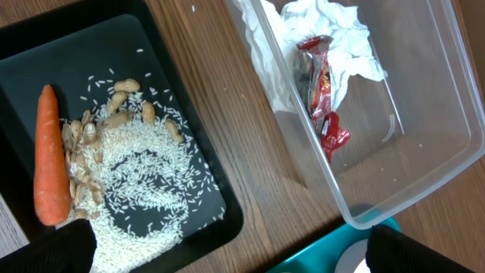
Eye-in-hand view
**How deep is the shallow black tray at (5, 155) relative to the fingertips, in the gripper's pointing direction?**
16.6 cm.

**Looking at the image, does the shallow black tray sit to the right of the end effector? Answer yes or no.**
No.

**Is 10 cm more than the distance from the fingertips to the carrot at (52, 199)? Answer yes or no.**
No.

